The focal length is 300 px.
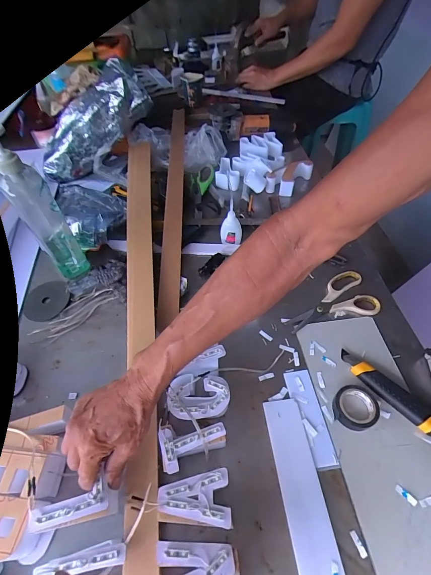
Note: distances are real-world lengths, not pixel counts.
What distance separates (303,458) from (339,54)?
4.118 feet

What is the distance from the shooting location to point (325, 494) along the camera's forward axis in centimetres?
38.2

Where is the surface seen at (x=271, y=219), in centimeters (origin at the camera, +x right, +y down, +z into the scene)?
(6.0, -7.4, 32.5)

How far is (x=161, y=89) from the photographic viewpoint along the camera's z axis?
116.7cm

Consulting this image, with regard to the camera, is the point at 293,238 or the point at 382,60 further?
the point at 382,60

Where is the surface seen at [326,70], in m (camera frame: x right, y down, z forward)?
(0.404, -0.794, 1.099)

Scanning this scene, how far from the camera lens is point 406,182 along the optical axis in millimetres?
228

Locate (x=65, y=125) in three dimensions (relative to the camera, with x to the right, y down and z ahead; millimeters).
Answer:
(-400, -432, 801)

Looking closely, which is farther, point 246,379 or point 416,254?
point 416,254

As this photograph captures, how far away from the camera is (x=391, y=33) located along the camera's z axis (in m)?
1.03

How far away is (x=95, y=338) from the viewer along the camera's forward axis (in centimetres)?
53.4

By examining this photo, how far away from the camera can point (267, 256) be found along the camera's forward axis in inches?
12.71

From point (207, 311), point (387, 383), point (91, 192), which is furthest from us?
point (91, 192)

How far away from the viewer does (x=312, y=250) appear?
12.50 inches

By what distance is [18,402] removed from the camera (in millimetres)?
467

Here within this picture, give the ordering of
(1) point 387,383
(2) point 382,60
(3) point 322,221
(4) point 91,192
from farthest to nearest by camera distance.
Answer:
(2) point 382,60 > (4) point 91,192 > (1) point 387,383 > (3) point 322,221

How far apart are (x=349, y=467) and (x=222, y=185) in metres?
0.66

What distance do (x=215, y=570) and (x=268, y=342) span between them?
0.30 metres

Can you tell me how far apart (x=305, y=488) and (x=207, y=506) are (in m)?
0.13

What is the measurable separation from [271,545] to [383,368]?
0.29m

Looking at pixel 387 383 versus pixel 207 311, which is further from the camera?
pixel 387 383

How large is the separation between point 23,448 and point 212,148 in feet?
2.54

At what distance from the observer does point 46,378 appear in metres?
0.49
